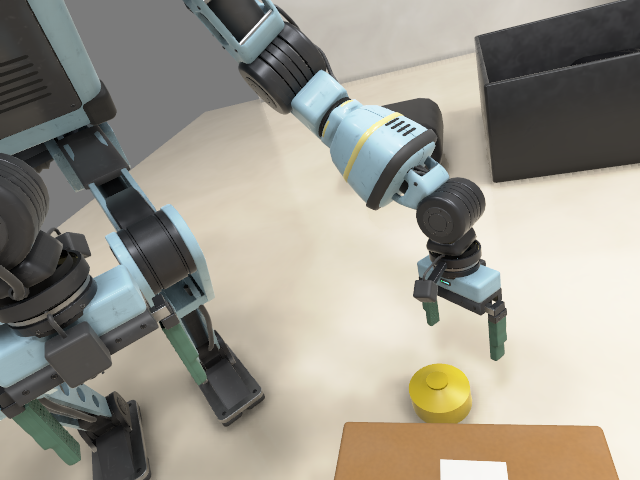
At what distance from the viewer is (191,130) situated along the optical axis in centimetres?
285.6

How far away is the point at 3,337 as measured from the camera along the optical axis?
330 mm

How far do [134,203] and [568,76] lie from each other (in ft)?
3.35

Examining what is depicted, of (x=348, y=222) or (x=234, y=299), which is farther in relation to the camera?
(x=348, y=222)

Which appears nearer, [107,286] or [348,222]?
[107,286]

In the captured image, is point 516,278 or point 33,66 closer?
point 33,66

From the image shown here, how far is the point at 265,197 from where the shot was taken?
5.359 ft

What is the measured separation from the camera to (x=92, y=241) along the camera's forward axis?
1.75 meters

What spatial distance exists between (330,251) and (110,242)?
29.23 inches

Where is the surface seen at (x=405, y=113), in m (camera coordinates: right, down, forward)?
(0.271, -0.401, 1.415)

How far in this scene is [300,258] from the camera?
1220mm

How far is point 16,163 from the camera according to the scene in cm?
31.2

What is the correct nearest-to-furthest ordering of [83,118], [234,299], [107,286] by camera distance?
1. [107,286]
2. [83,118]
3. [234,299]

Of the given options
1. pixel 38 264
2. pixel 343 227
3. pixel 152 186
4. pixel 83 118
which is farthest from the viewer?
pixel 152 186

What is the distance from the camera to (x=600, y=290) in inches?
32.79

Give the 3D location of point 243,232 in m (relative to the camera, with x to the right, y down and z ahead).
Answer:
(-0.248, -0.024, 1.448)

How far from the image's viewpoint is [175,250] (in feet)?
1.74

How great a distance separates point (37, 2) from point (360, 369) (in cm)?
72.0

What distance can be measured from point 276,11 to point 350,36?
2217 mm

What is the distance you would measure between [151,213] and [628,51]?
1647mm

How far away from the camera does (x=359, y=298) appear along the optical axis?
101.0 cm

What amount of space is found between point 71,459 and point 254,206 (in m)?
1.25

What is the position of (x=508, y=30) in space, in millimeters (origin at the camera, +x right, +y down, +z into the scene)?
(652, -725, 1545)
